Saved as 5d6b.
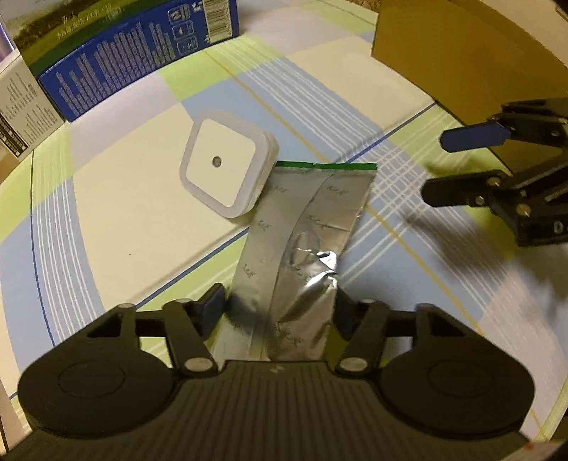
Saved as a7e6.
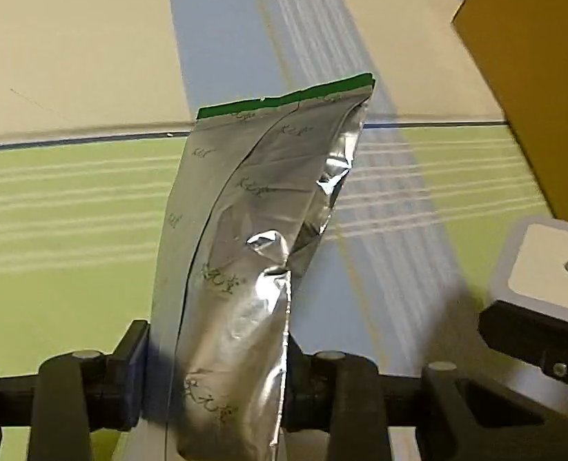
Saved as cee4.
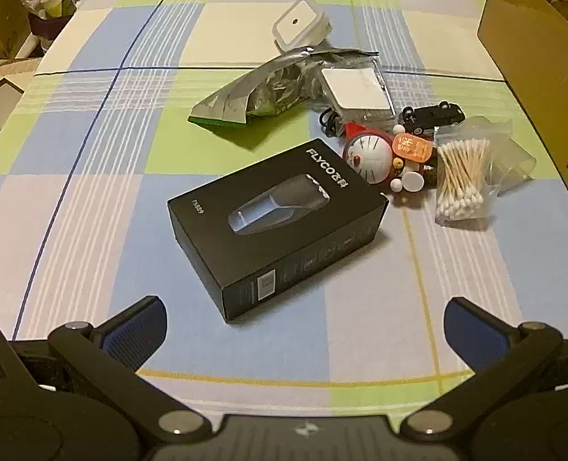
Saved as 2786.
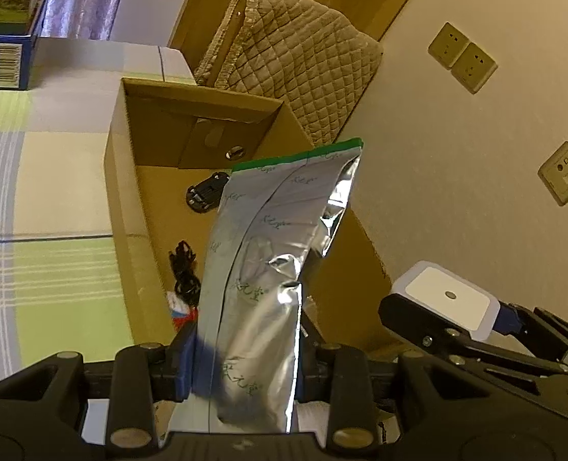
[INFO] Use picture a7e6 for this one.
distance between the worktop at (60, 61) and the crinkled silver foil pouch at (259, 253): 24 centimeters
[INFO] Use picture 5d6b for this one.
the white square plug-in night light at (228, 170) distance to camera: 17 centimeters
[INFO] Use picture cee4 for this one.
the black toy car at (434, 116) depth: 39 centimeters
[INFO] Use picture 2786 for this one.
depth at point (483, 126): 70 centimeters
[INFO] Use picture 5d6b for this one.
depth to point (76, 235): 20 centimeters
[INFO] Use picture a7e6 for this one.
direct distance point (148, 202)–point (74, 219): 4 centimeters
